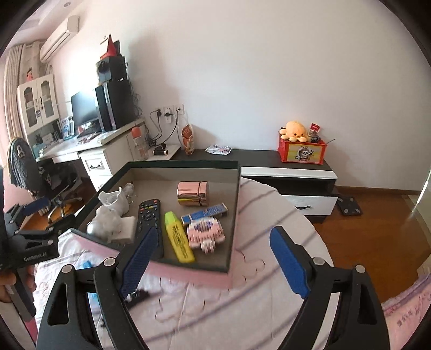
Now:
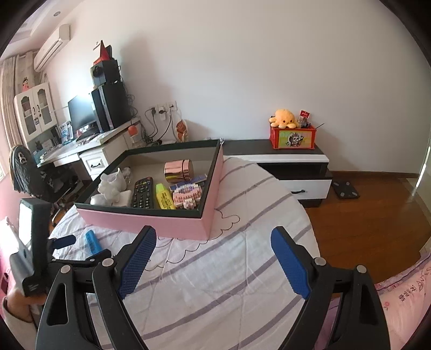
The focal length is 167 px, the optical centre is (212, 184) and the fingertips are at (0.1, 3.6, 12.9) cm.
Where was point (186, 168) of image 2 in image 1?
[203, 192]
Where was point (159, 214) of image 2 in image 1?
[174, 263]
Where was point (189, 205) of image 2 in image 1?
[208, 248]
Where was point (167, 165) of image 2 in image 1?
[180, 187]
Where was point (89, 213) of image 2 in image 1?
[86, 242]
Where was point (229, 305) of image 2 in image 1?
out of view
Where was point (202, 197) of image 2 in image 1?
[226, 241]
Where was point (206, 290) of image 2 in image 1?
[229, 345]
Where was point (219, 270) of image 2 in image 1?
[243, 325]
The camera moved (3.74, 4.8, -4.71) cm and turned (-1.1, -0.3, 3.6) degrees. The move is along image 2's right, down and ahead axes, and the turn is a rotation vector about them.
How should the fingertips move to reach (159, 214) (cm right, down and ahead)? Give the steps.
Match in image 1: (174, 263)
Lens distortion: too large to triangulate
Depth ≈ 21.3 cm
Right of the camera ≈ -7.1 cm
Down from the camera ≈ 4.0 cm
Offset = (right, down, depth) - fingertips = (-7.1, 4.0, 21.3) - (0.1, 3.6, 12.9) = (-7.2, 0.4, 8.4) cm
Would closing now pinch that exact spot? no
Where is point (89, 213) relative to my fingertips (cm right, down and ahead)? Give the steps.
Match in image 1: (86, 242)
Lens distortion: too large to triangulate
Depth ≈ 25.3 cm
Right of the camera ≈ -23.7 cm
Down from the camera ≈ 5.7 cm
Offset = (right, down, depth) - fingertips = (-23.7, 5.7, 25.3) - (0.1, 3.6, 12.9) = (-23.8, 2.1, 12.4) cm
Would closing now pinch that exact spot? no
